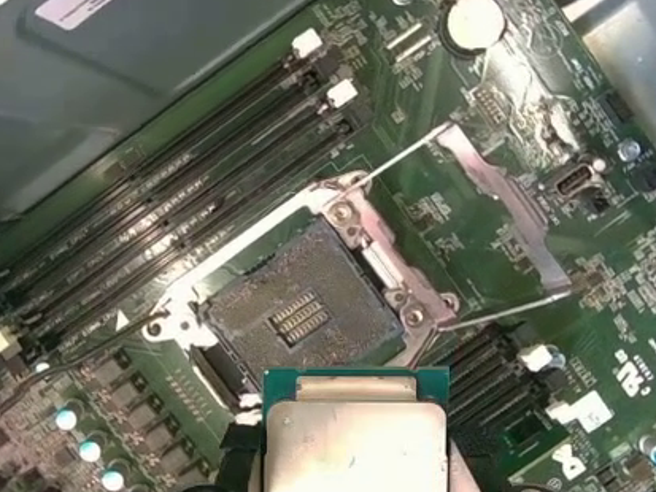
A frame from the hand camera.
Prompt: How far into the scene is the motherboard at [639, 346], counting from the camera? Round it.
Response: 24 centimeters

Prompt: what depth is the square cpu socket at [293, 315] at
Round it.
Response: 24 centimeters

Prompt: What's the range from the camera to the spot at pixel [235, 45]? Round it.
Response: 22 centimeters

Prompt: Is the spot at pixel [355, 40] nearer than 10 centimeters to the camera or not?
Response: nope

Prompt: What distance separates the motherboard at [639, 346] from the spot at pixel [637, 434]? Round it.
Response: 3 centimeters

